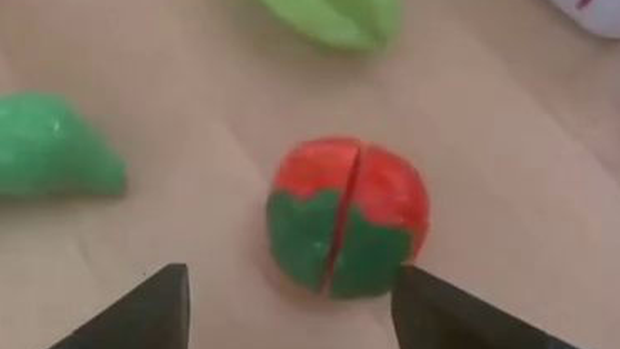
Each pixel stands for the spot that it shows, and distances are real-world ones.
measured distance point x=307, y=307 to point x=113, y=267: 59 mm
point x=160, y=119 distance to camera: 173 mm
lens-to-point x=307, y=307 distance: 160 mm
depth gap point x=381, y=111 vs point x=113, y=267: 31 mm
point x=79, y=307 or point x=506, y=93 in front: Point x=79, y=307
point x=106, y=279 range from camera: 154 mm
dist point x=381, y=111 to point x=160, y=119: 73 mm
